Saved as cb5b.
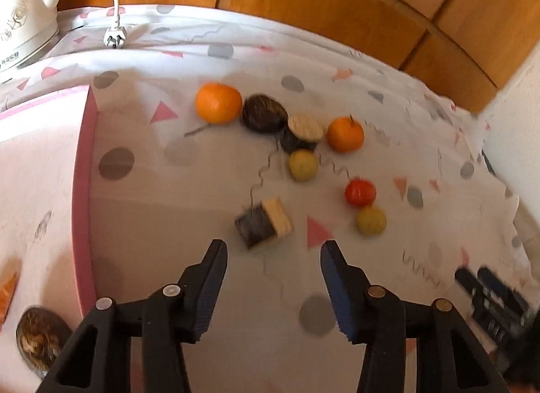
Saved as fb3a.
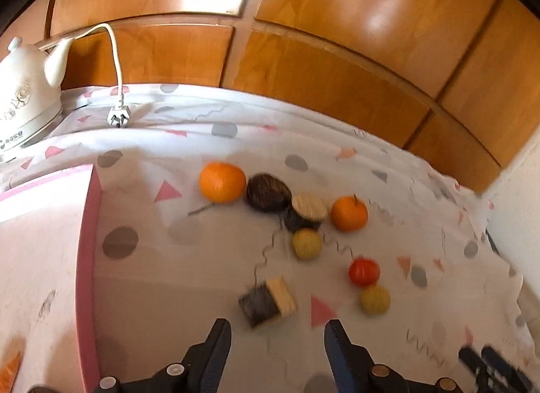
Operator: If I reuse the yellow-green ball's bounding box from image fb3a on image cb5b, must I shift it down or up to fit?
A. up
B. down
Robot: A. up
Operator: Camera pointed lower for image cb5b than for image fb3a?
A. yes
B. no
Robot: A. yes
